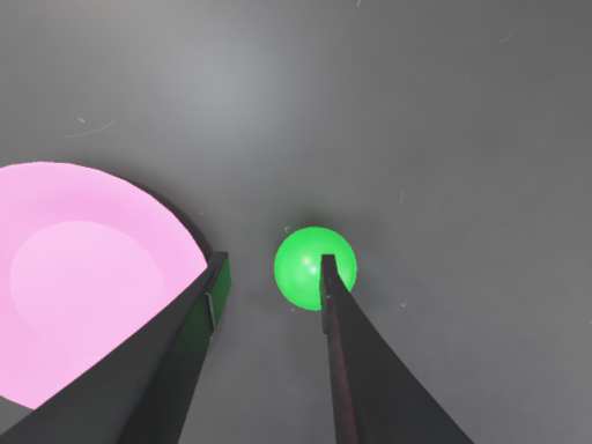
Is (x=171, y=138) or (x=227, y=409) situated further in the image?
(x=227, y=409)

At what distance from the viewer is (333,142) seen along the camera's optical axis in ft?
0.787

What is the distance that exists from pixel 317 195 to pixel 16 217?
249 mm

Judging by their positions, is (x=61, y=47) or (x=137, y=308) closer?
(x=61, y=47)

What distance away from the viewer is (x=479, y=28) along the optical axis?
0.226m

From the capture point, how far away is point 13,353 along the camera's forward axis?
0.832 feet

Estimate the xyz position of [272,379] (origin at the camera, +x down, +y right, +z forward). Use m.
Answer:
(0.165, -0.025, 0.293)

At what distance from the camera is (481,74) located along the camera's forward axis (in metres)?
0.234

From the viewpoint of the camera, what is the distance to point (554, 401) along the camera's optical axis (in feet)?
1.070

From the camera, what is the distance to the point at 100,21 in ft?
0.682

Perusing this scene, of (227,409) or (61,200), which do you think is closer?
(61,200)

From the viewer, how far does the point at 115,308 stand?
0.258 metres

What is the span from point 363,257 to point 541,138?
0.190 m

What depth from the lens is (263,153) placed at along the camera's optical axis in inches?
9.37

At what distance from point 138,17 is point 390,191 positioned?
0.242 meters

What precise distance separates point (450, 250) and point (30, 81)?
382 mm

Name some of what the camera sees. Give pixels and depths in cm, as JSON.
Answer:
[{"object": "ball", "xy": [305, 264], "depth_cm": 19.9}, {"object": "plate", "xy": [79, 272], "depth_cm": 24.8}]

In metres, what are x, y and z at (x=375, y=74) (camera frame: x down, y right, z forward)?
(-0.121, 0.065, 0.229)
